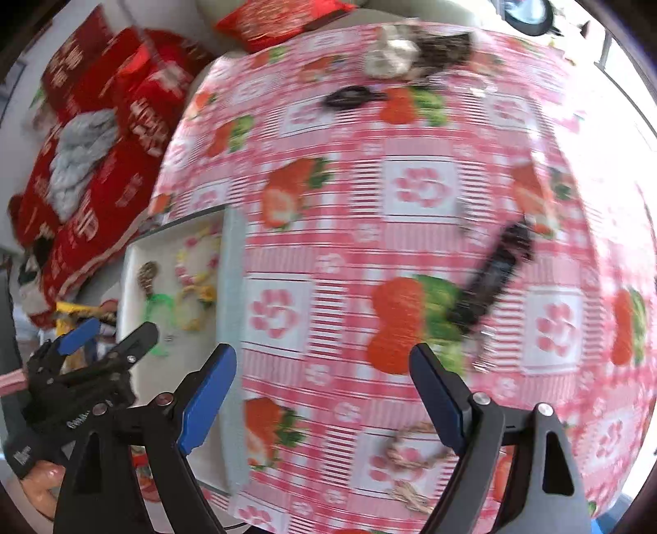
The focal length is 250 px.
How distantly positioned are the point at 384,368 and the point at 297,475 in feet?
0.442

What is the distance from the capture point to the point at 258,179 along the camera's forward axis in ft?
0.875

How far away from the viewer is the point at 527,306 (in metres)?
0.153

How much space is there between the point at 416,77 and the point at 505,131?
132 mm

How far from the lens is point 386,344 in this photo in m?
0.187

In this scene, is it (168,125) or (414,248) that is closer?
(414,248)

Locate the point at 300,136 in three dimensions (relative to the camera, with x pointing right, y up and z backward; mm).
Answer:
(-25, 169, -261)

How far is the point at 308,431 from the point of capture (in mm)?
191

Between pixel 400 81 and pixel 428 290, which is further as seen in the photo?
pixel 400 81

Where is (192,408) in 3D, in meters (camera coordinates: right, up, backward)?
(-0.042, -0.042, -0.068)

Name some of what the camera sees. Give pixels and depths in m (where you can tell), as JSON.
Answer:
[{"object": "cream scrunchie", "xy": [389, 54]}, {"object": "dark scrunchie", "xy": [445, 43]}, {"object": "black hair tie", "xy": [348, 97]}, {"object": "tray", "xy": [232, 288], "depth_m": 0.222}, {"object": "long dark hair clip", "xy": [494, 275], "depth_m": 0.165}]

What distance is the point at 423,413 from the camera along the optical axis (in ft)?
0.542

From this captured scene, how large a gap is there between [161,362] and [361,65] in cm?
48.3

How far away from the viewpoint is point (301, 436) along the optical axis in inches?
7.57

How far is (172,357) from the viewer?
250 mm

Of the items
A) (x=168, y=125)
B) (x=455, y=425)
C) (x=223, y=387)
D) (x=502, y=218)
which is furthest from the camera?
(x=168, y=125)

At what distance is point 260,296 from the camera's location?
233mm

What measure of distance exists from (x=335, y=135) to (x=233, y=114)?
8.15 inches
